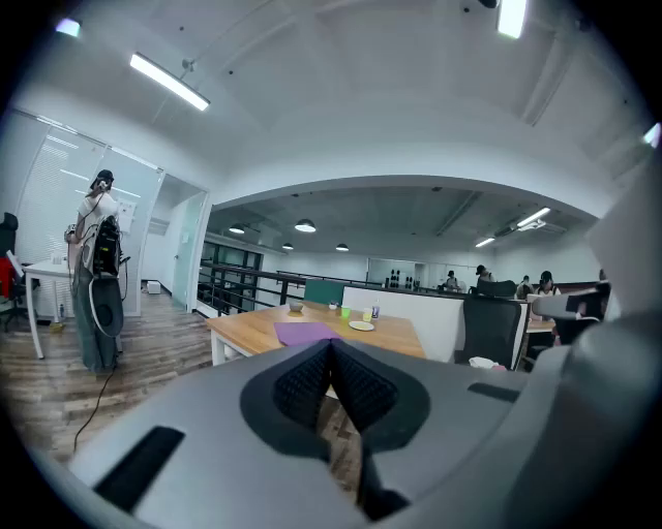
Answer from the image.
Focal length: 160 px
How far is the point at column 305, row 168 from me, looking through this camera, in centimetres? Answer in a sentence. It's about 182 cm away.
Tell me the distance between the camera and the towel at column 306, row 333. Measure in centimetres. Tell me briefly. Depth: 70 cm.
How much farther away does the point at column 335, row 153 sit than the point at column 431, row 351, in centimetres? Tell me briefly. 62 cm more distance.
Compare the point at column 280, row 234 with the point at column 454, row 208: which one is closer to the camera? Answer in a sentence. That would be the point at column 454, row 208.
